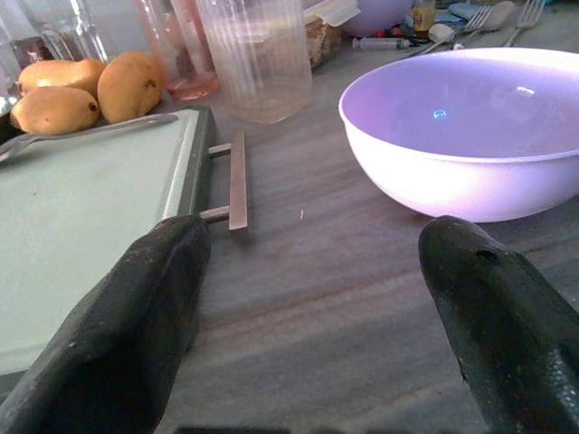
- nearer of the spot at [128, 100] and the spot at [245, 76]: The spot at [245, 76]
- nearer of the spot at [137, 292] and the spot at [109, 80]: The spot at [137, 292]
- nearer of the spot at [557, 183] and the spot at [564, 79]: The spot at [557, 183]
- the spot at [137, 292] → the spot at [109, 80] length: 39.8 centimeters
